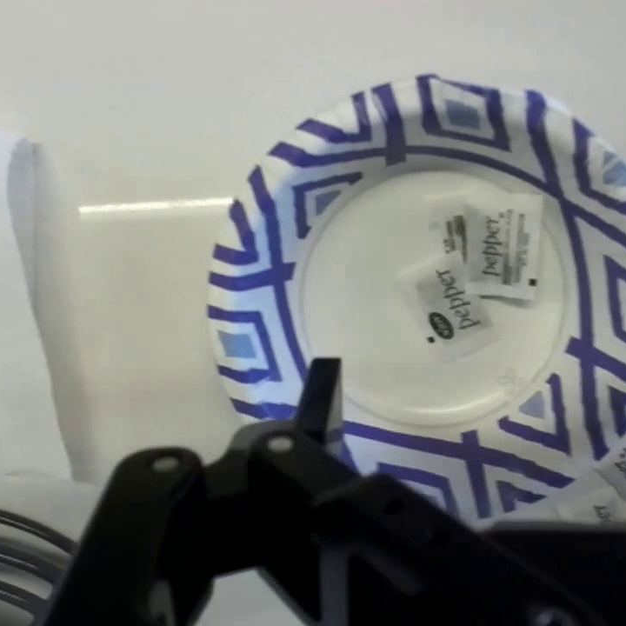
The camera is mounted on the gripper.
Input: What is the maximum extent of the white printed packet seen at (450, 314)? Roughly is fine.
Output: ~39 mm
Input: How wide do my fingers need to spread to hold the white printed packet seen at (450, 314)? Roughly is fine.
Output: ~23 mm
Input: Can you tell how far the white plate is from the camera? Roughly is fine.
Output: ~244 mm
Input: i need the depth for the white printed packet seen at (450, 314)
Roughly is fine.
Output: ~237 mm
